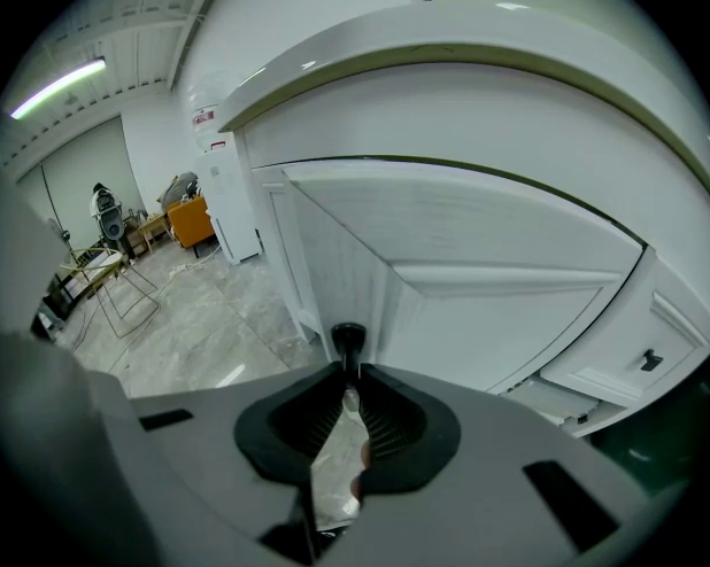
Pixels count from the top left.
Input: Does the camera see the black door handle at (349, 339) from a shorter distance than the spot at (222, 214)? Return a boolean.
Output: True
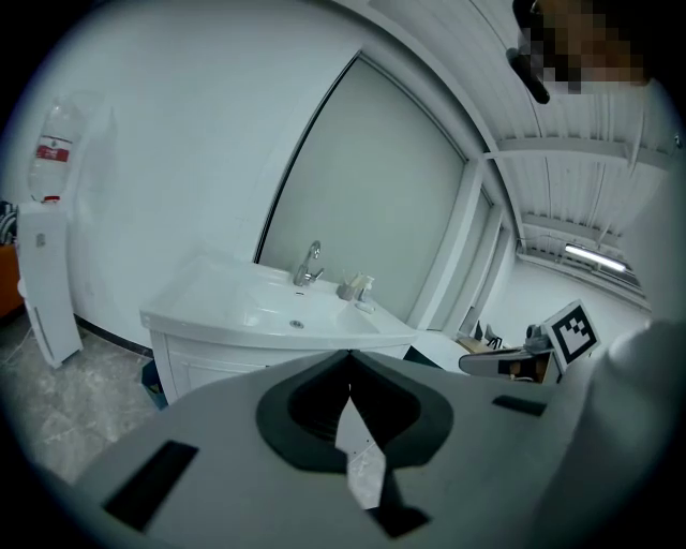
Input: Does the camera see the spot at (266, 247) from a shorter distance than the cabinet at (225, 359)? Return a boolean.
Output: False
